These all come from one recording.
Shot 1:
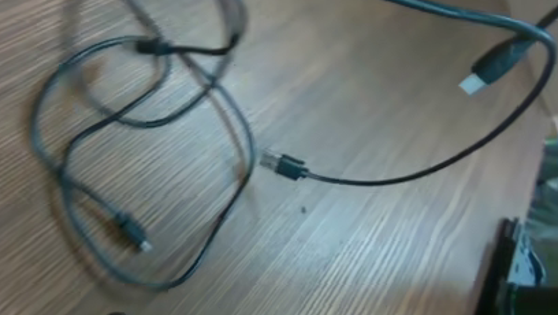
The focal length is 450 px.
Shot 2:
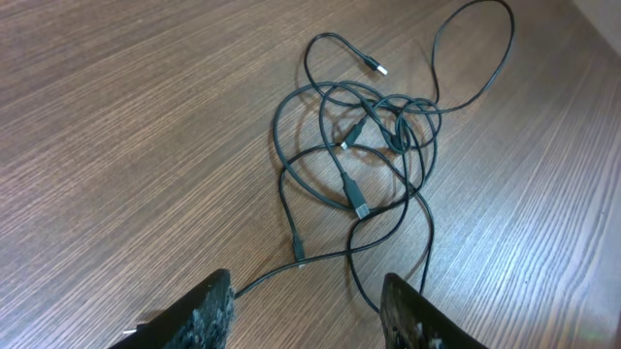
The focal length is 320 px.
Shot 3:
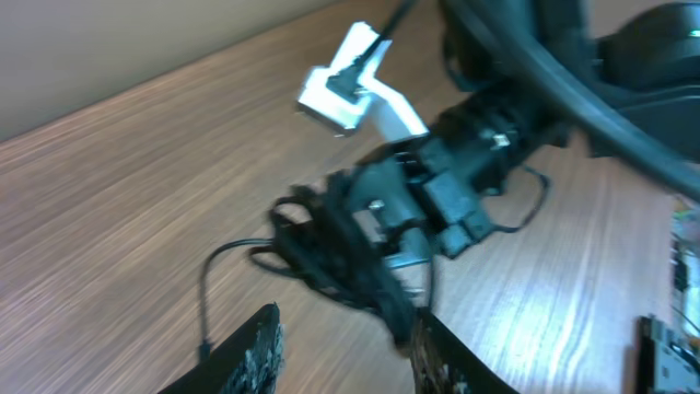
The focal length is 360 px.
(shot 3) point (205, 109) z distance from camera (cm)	44.3
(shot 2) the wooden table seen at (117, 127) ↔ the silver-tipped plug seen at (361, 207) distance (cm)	22.6
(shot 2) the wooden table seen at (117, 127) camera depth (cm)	25.7
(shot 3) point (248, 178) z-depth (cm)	41.8
